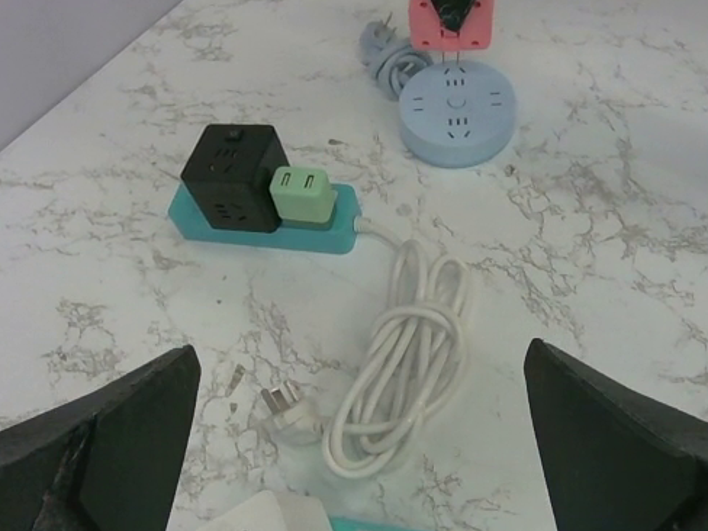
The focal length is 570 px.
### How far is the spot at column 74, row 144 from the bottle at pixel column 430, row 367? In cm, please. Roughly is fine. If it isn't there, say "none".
none

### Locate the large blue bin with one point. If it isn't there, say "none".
none

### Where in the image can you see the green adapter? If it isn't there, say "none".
column 302, row 198

